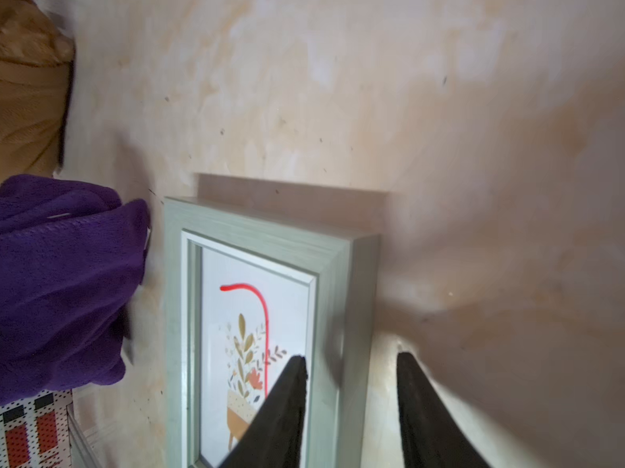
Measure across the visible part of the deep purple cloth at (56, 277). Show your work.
True span ≈ 16.4 cm
Edge pixels: (56, 179), (56, 390)
Span in pixels = 390 − 179 = 211 px
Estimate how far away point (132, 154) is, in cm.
24.7
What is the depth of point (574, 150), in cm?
7.5
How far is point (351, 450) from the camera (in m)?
0.113
